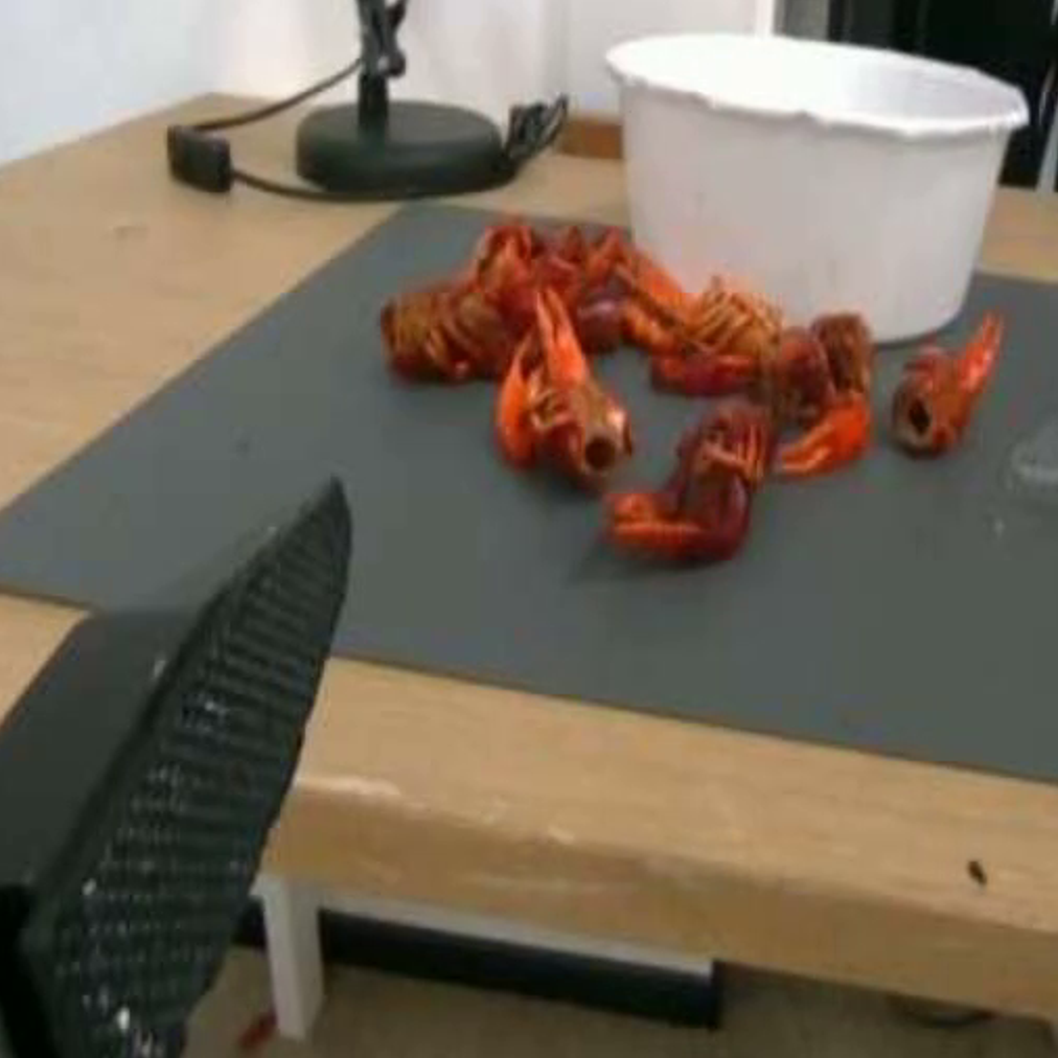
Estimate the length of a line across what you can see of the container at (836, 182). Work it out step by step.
Real size ~ 18.4 cm
Edges: (624, 129), (985, 219)
Size in the image = sqrt((985 - 624)**2 + (219 - 129)**2) = 372 px
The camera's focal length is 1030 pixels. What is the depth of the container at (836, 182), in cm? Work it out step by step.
Distance = focal length * real size / size in the image = 1030 * 18.4 / 372 = 50.9 cm
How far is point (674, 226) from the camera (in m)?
0.509
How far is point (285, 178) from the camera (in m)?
0.690
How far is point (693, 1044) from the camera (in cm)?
115.7
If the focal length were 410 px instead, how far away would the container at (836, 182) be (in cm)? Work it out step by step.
Distance = focal length * real size / size in the image = 410 * 18.4 / 372 = 20.3 cm
